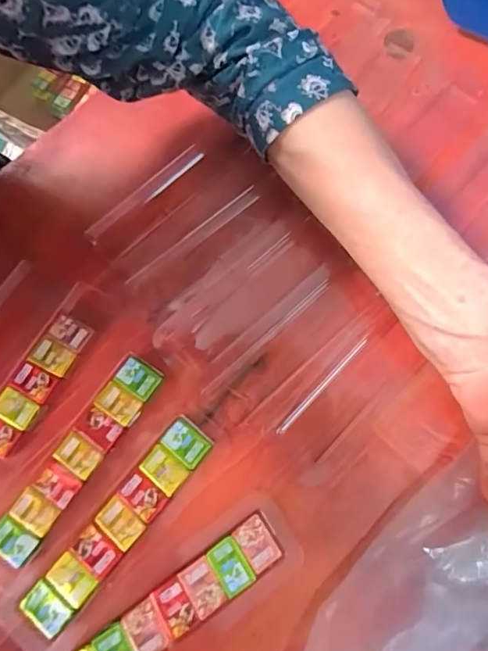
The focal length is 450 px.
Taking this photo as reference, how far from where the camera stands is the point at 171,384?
295 mm

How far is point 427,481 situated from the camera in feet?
0.807

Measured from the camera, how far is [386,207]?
0.198 meters

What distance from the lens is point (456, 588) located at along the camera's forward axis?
21.9 cm

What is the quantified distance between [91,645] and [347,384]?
0.184m

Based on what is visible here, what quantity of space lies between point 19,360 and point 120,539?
0.123 m

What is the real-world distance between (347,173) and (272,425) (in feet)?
0.500

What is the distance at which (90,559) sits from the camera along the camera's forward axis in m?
0.280

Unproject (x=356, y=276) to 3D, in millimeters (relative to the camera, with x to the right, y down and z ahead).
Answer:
(76, -33, 283)

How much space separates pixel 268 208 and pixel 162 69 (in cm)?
10.8

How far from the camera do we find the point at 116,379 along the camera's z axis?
0.296 meters

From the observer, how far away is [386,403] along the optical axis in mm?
263

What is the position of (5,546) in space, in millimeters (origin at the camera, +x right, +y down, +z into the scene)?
(-119, 114, 294)

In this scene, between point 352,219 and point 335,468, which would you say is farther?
point 335,468

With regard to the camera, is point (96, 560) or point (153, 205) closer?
point (96, 560)

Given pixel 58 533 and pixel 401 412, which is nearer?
pixel 401 412

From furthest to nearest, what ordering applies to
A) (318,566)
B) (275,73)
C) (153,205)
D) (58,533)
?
(153,205), (58,533), (318,566), (275,73)

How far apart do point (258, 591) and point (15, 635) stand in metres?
0.125

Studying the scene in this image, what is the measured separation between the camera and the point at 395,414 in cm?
26.1

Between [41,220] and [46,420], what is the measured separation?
0.439 feet

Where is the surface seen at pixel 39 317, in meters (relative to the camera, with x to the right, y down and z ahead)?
(-0.121, -0.009, 0.324)

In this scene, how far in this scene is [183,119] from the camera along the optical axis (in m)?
0.332

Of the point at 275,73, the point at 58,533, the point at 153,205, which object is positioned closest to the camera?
the point at 275,73
